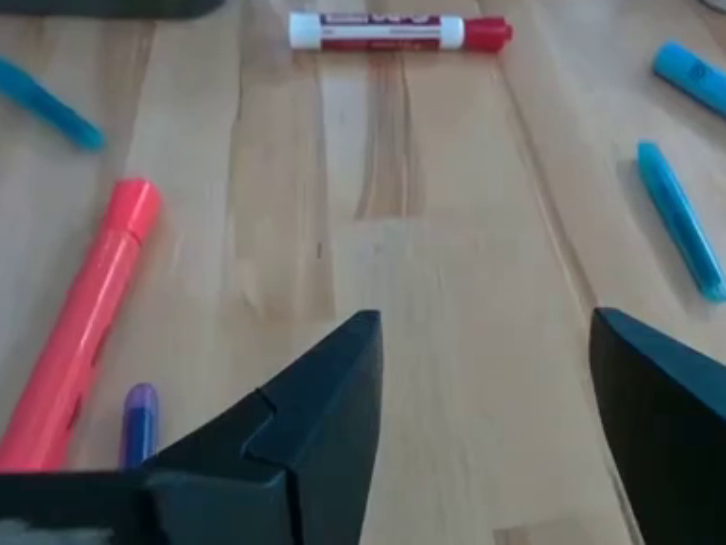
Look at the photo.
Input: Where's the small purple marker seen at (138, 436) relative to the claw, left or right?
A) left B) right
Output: A) left
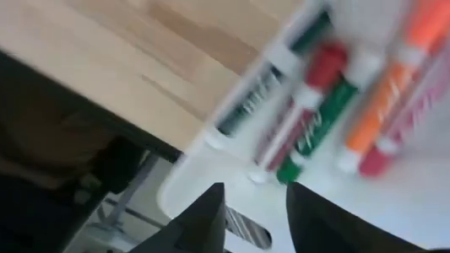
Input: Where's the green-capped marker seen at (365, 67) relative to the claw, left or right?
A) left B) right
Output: B) right
